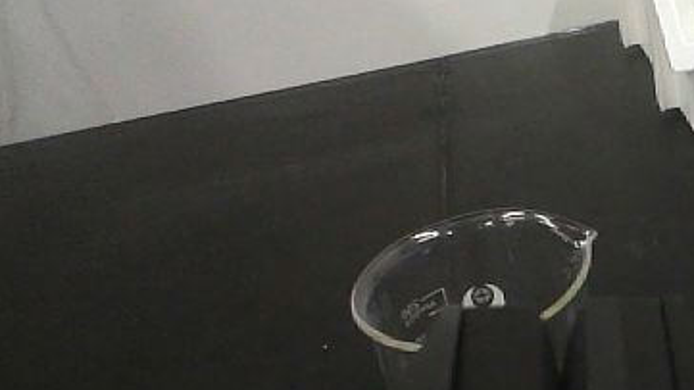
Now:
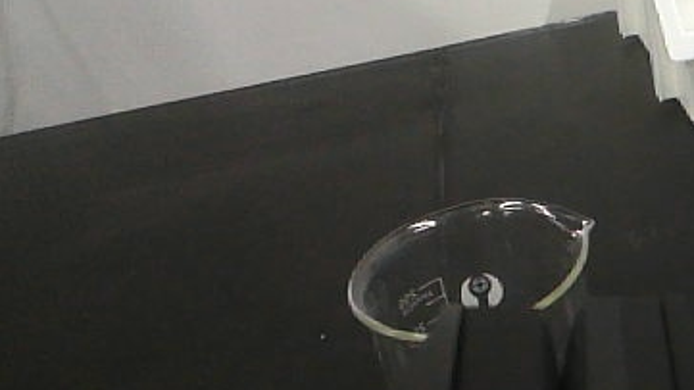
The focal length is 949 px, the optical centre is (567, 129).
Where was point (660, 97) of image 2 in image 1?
[662, 107]
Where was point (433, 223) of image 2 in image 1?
[436, 234]
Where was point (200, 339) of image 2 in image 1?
[203, 348]
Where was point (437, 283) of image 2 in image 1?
[440, 293]
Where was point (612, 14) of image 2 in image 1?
[614, 24]
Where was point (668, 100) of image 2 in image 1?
[670, 110]
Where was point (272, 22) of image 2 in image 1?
[274, 31]
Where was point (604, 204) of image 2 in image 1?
[606, 214]
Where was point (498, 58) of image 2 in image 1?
[501, 67]
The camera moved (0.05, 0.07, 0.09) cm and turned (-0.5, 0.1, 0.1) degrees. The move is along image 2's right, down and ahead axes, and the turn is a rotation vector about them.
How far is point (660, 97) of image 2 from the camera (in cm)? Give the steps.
Match in image 1: (662, 107)
Lens distortion: small
Without the rotation = (662, 107) rotated by (0.5, -0.1, -0.1) degrees = (660, 99)
Parallax in y = 99 - 97 = 2 px, too small to triangulate
Estimated depth: about 62.0 cm
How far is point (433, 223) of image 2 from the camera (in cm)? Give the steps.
Match in image 1: (436, 234)
Lens distortion: small
Without the rotation = (436, 234) rotated by (0.5, -0.1, -0.1) degrees = (435, 226)
Parallax in y = 226 - 223 = 3 px, too small to triangulate
Estimated depth: about 33.2 cm
